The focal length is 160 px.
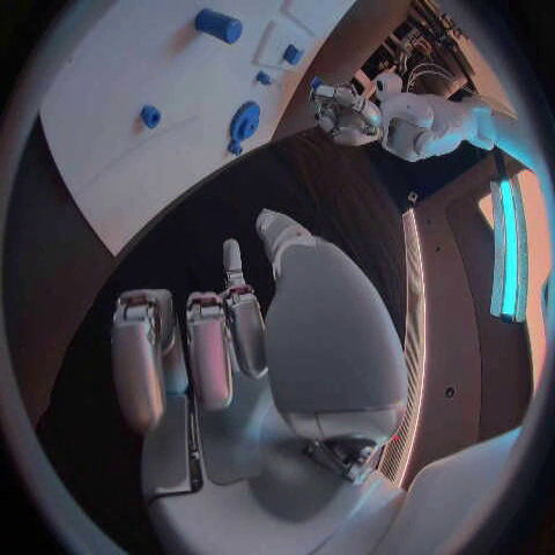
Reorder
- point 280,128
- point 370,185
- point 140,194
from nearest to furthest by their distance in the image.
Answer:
point 140,194 < point 280,128 < point 370,185

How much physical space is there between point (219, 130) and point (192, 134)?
0.166 ft

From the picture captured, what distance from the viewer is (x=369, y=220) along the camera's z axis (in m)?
1.269

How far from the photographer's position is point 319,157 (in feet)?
3.625

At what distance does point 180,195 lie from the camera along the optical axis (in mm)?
216

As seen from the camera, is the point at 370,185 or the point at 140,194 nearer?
the point at 140,194

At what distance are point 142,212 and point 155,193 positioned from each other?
26mm

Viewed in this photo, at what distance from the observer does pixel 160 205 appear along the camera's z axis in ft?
0.600

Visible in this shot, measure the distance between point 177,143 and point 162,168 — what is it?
0.029 metres

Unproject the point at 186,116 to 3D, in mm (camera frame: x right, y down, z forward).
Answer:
(-93, -138, 117)

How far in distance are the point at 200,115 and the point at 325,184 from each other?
108.4 centimetres

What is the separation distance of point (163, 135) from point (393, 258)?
188.6 cm

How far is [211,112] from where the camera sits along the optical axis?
0.142 m

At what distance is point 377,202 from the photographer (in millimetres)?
1514

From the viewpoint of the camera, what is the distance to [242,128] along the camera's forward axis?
0.659 ft

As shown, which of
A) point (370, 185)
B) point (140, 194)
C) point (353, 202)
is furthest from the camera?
point (370, 185)

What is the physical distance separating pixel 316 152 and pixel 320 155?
0.165 feet

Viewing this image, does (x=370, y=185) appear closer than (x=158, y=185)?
No

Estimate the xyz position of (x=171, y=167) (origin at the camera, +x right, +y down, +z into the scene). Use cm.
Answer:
(-12.9, -11.2, 15.4)

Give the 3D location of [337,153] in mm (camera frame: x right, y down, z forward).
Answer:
(647, -1013, 1322)

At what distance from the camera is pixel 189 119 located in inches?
4.87

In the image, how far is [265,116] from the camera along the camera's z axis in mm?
243
